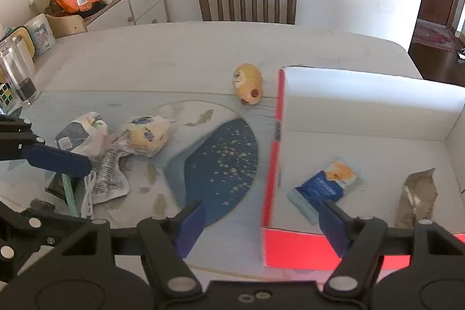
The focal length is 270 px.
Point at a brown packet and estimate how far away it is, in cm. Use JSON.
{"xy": [419, 191], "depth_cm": 26.7}
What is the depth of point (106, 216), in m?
0.314
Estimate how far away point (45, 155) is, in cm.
15.4
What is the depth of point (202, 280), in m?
0.266
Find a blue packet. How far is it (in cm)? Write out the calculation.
Location: (338, 179)
Opposite edges: (313, 176), (337, 201)
Apparent size = √((337 - 313)² + (201 - 176)²) = 35 px
Real size ≈ 4.3 cm
Depth = focal length × real size / apparent size = 270 × 4.3 / 35 = 33.2 cm
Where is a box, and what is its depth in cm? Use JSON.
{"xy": [393, 128], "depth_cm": 37.6}
